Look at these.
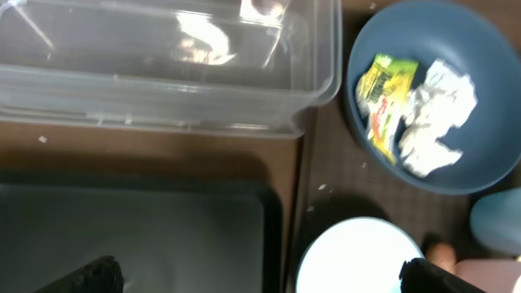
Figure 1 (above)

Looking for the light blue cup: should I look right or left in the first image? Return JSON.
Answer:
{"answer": "right"}
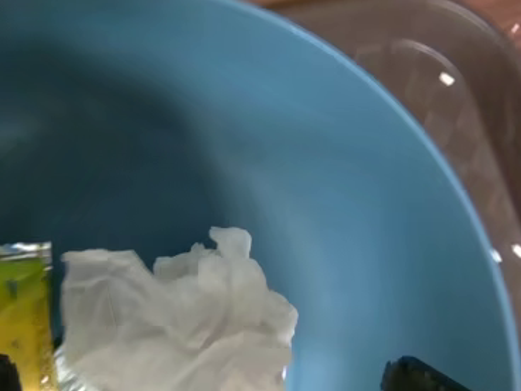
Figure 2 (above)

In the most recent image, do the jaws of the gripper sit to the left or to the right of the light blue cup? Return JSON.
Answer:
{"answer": "right"}
